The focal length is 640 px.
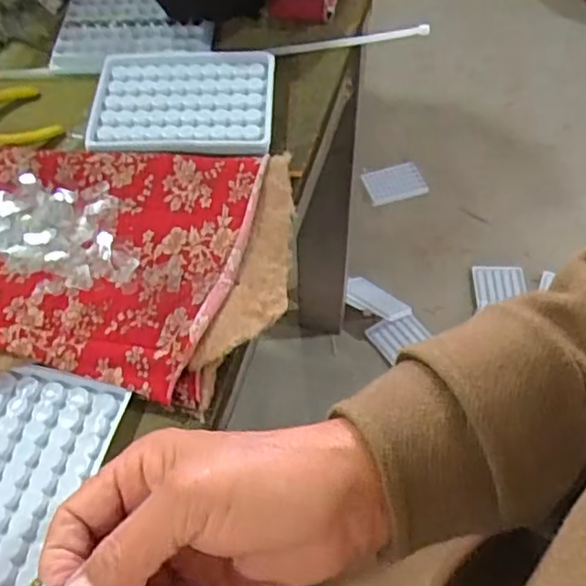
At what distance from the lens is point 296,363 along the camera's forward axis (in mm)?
1119

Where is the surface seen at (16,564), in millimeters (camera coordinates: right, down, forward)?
(-133, 131, 305)

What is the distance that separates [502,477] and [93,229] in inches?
10.97

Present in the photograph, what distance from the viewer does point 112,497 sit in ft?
0.827

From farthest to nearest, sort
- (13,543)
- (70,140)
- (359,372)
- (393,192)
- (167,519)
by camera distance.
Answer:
(393,192) > (359,372) > (70,140) > (13,543) > (167,519)

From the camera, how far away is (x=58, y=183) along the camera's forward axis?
42.2cm

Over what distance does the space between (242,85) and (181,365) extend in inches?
8.92

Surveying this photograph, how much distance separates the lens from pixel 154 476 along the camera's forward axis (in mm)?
251

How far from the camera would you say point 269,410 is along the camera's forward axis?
1.078 meters

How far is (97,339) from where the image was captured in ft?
1.180

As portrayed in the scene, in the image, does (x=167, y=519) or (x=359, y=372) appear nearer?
(x=167, y=519)

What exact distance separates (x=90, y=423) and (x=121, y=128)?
215 mm

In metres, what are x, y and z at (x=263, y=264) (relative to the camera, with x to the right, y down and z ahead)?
(-0.018, -0.017, 0.383)

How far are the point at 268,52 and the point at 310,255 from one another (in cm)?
47.5

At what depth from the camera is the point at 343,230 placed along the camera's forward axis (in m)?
0.920

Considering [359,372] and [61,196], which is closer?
[61,196]

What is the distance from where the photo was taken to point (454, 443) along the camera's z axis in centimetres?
25.5

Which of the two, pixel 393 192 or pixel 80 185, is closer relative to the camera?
pixel 80 185

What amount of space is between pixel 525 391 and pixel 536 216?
1133 millimetres

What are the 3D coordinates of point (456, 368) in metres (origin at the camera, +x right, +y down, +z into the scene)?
(0.068, 0.031, 0.267)

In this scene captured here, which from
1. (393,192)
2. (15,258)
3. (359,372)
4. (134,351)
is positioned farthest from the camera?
(393,192)

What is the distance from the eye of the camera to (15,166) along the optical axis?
16.81 inches

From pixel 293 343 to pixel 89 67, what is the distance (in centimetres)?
71.2
